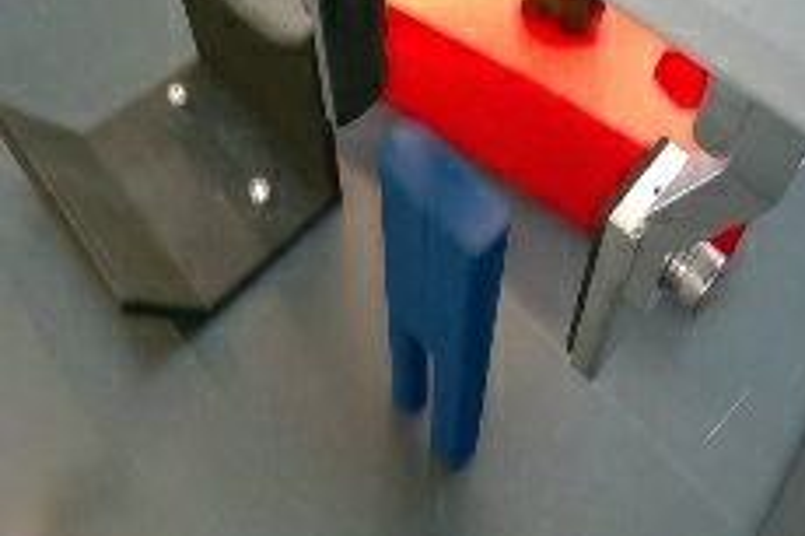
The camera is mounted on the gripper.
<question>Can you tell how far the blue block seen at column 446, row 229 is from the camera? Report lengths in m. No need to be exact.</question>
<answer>0.14 m</answer>
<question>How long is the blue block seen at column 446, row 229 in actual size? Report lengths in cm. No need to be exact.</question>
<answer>10 cm</answer>
